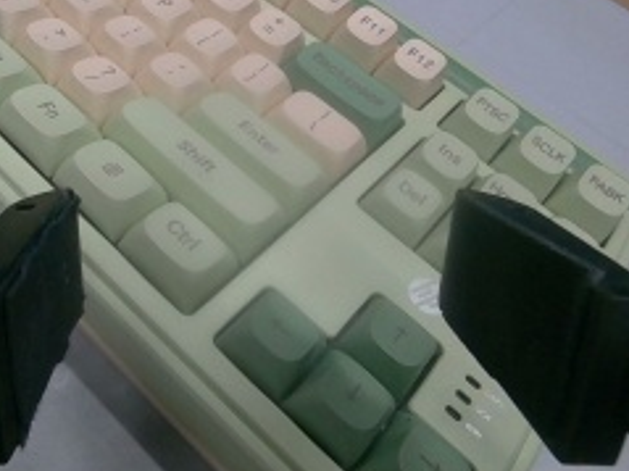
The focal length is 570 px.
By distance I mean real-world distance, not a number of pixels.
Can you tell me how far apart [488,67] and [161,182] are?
19.6 cm

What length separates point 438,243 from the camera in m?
0.155

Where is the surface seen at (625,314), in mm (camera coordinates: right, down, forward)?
(35, 9, 72)

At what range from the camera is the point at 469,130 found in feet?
0.589

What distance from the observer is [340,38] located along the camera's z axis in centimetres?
18.5

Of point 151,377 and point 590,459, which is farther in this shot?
point 151,377

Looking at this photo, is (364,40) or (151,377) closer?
(151,377)

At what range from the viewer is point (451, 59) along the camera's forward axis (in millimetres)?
206

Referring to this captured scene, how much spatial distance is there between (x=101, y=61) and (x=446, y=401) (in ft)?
0.390

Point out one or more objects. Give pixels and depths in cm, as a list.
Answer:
- arrow keys (351, 385): 12.0 cm

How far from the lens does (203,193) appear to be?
13.3cm

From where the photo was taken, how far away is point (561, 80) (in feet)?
0.973

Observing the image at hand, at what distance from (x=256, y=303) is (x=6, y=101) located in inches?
3.06

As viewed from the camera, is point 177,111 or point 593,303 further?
point 177,111

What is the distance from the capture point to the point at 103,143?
130mm

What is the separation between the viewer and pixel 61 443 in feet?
0.386

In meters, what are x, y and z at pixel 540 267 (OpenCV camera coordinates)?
(0.029, 0.004, 0.081)

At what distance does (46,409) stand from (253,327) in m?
0.050
